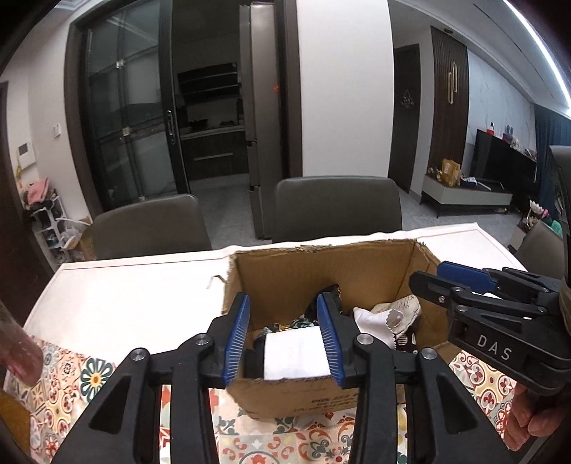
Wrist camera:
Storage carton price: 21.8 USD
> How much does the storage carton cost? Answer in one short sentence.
The storage carton costs 21.8 USD.
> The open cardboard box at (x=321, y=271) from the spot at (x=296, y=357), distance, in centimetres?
10.5 centimeters
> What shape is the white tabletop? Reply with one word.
Rectangular
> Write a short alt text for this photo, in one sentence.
A black gripper with blue strips reaches toward an open cardboard box on a dining table.
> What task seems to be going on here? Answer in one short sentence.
Items seem to be getting packed into or taken out of a box on a table.
